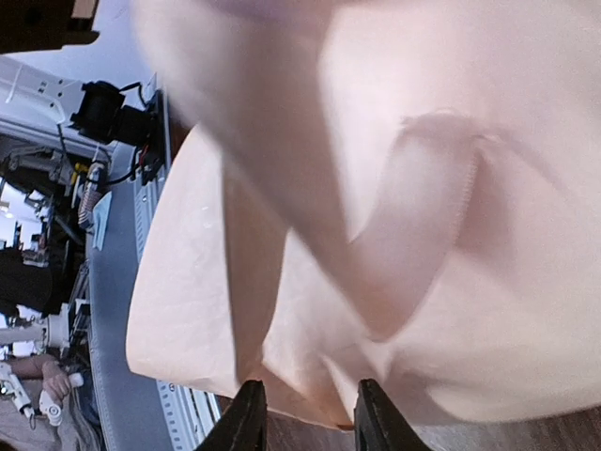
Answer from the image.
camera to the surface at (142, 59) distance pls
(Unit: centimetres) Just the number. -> 56.1
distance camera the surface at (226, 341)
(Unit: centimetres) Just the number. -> 12.5
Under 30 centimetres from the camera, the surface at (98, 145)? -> no
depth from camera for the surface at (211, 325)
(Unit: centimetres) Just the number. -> 12.8
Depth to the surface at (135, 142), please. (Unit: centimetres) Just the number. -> 46.2
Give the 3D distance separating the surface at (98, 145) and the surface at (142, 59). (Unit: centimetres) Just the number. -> 25.6
